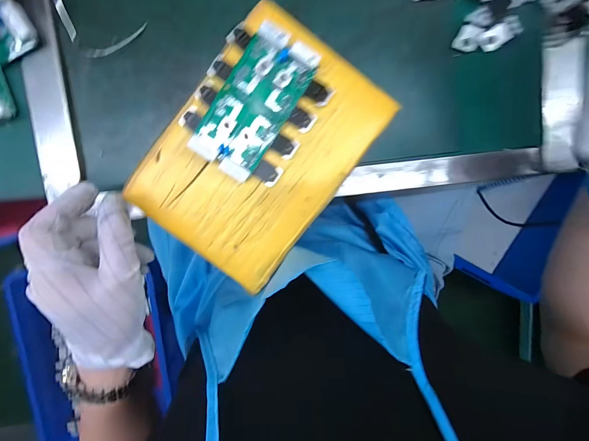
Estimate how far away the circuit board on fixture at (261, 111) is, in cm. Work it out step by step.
Endpoints: (297, 42), (218, 168)
Physical span: about 11.4 cm
Span in pixels = sqrt((297 - 218)^2 + (168 - 42)^2) = 149 px
Focal length: about 290 px
Depth = focal length * physical span / span in pixels = 290 * 11.4 / 149 = 22.2 cm
